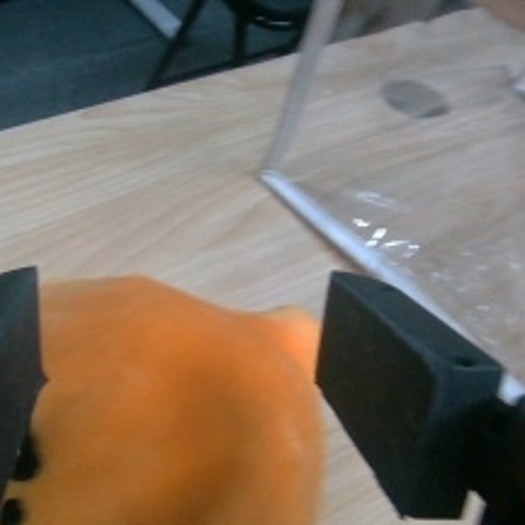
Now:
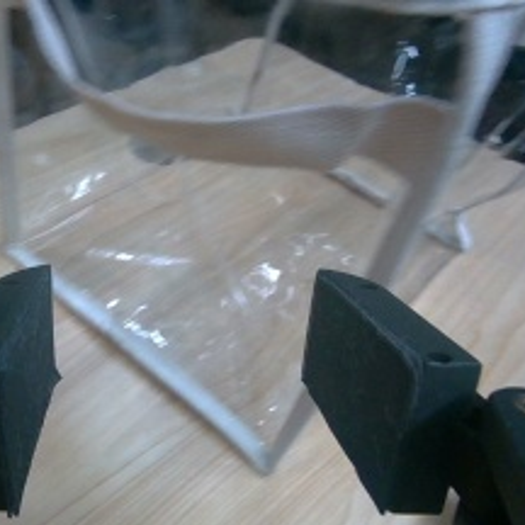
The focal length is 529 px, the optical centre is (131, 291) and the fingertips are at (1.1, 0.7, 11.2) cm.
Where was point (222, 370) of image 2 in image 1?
[508, 322]
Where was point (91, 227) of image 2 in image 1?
[349, 166]
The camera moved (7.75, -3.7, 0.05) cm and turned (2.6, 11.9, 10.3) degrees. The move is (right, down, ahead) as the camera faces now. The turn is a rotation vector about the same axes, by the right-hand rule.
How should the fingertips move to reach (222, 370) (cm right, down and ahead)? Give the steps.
Same point in image 1: (508, 322)
Lens distortion: small
Corrected for the turn = (508, 322) rotated by (-2.6, -11.9, -10.3) degrees = (364, 290)
Shift in x = 364 - 222 = 142 px
Pixels from centre = 364 - 131 = 233 px
Depth = (focal length × move right - pixels from centre × move ahead) / shift = (529 × 7.75 - 233 × 0.05) / 142 = (4099.75 - 11.65) / 142 = 4088.1 / 142 = 28.8 cm
Right of the camera = (x - centre x) × depth / focal length = (222 - 131) × 28.8 / 529 = 5.0 cm
Down from the camera = (y - centre y) × depth / focal length = (370 - 291) × 28.8 / 529 = 4.3 cm
From the fingertips = (right, down, depth) - fingertips = (5.0, 4.3, 28.8) - (1.1, 0.7, 11.2) = (3.9, 3.6, 17.6) cm
Is that point where the fingertips would close? no
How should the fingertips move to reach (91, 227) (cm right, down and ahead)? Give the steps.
Same point in image 1: (349, 166)
Lens distortion: small
Corrected for the turn = (349, 166) rotated by (-2.6, -11.9, -10.3) degrees = (206, 172)
Shift in x = 206 - 91 = 115 px
Pixels from centre = 206 - 131 = 75 px
Depth = (focal length × move right - pixels from centre × move ahead) / shift = (529 × 7.75 - 75 × 0.05) / 115 = (4099.75 - 3.75) / 115 = 4096 / 115 = 35.6 cm
Right of the camera = (x - centre x) × depth / focal length = (91 - 131) × 35.6 / 529 = -2.7 cm
Down from the camera = (y - centre y) × depth / focal length = (227 - 291) × 35.6 / 529 = -4.3 cm
From the fingertips = (right, down, depth) - fingertips = (-2.7, -4.3, 35.6) - (1.1, 0.7, 11.2) = (-3.8, -5.0, 24.4) cm
Is that point where the fingertips would close? no
